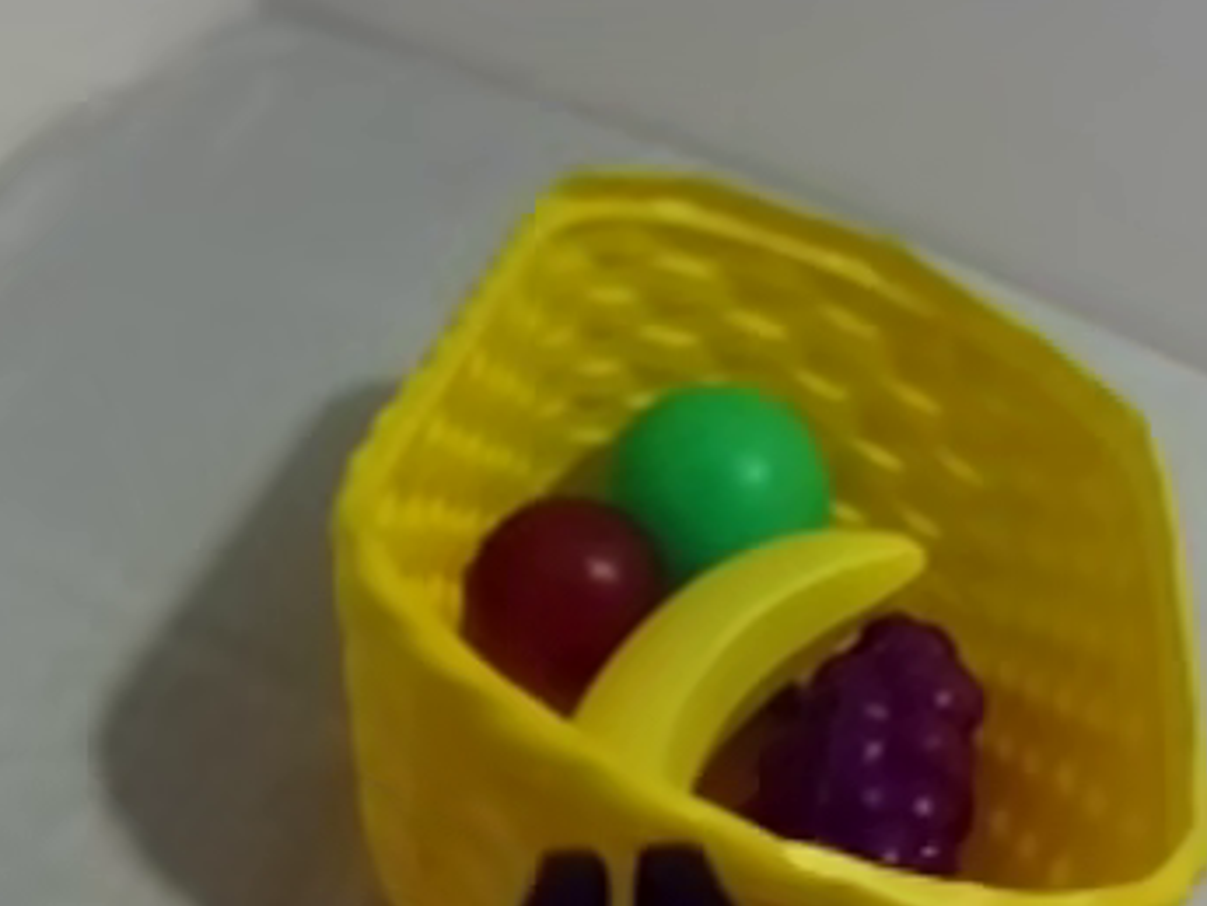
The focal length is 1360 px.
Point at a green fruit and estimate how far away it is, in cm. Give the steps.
Location: (722, 470)
Opposite edges: (623, 509), (810, 432)
Size in pixels = √((810 − 623)² + (509 − 432)²) = 202 px
True size ≈ 5.8 cm
Depth = focal length × true size ÷ size in pixels = 1360 × 5.8 ÷ 202 = 39.0 cm
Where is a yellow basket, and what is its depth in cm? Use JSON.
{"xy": [1026, 508], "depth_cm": 37.5}
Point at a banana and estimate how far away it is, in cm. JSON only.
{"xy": [743, 634], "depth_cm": 30.8}
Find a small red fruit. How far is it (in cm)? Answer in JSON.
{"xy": [568, 592], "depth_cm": 34.5}
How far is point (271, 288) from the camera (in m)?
0.489
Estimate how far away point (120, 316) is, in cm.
45.8
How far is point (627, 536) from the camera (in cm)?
35.7
